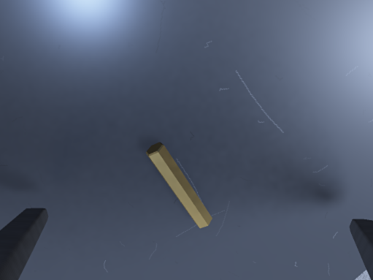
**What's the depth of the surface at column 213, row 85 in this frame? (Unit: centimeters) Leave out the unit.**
9.8

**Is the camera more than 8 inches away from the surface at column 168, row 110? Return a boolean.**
False

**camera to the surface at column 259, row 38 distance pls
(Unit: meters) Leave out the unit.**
0.090

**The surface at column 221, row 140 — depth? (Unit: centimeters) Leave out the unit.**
10.8

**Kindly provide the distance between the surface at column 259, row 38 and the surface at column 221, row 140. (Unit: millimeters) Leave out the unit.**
35

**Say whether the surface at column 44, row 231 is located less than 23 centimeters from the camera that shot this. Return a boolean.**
True

